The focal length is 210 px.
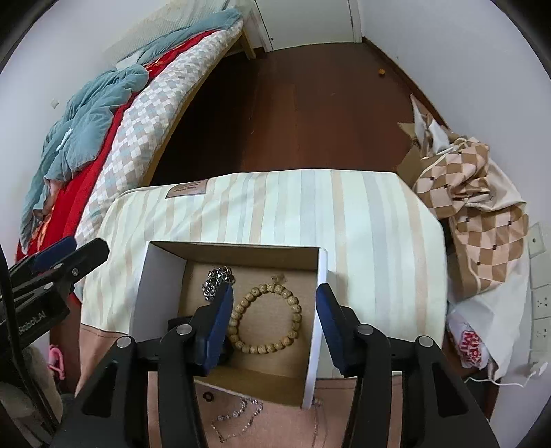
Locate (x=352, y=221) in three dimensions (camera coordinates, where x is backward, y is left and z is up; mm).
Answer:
(-219, -84, 14)

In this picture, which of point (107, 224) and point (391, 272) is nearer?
point (391, 272)

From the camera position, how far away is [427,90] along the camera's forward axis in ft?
2.29

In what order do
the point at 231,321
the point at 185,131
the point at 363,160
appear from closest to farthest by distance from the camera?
the point at 231,321 → the point at 363,160 → the point at 185,131

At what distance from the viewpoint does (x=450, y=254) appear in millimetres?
441

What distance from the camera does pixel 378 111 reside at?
0.86 m

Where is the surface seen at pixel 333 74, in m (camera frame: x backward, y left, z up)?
(-1.068, -0.393, 1.051)

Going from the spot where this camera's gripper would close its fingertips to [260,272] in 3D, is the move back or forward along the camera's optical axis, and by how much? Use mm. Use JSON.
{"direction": "forward", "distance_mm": 98}

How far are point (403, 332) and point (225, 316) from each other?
176 millimetres

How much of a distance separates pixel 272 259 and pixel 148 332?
0.16m

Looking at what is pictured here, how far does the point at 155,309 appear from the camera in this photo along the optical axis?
20.1 centimetres

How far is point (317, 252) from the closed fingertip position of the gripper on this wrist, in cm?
4.9

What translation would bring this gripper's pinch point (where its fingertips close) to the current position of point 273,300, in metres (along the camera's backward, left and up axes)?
(-0.084, 0.002, -0.032)

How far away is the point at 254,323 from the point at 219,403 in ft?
0.37

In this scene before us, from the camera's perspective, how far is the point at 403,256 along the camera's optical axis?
0.19 meters

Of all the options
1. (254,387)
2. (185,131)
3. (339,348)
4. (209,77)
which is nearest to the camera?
(339,348)

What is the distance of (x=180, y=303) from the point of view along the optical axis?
238mm

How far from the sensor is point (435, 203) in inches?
14.86

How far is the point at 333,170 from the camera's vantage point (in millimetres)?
254

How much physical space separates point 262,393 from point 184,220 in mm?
237

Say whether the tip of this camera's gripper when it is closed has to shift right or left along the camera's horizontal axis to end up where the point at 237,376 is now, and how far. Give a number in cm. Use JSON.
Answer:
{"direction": "left", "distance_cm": 3.6}

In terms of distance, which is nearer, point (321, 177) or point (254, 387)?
point (254, 387)

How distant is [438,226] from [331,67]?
1518 millimetres

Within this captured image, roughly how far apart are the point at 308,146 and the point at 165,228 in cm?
75.7

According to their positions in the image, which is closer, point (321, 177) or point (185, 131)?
point (321, 177)

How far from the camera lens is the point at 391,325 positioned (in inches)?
6.76

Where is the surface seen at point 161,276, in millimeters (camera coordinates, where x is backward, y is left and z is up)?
(-212, 127, -48)
